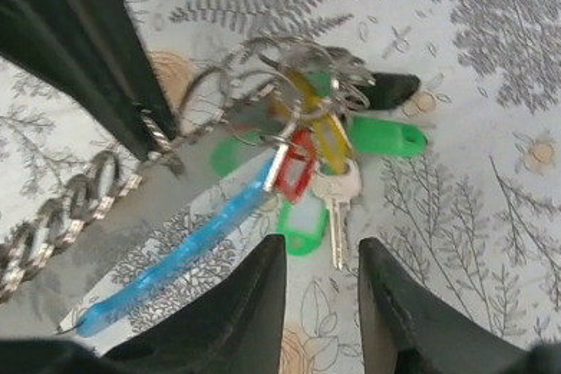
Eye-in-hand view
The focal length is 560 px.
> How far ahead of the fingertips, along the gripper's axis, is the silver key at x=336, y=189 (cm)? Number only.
8.1
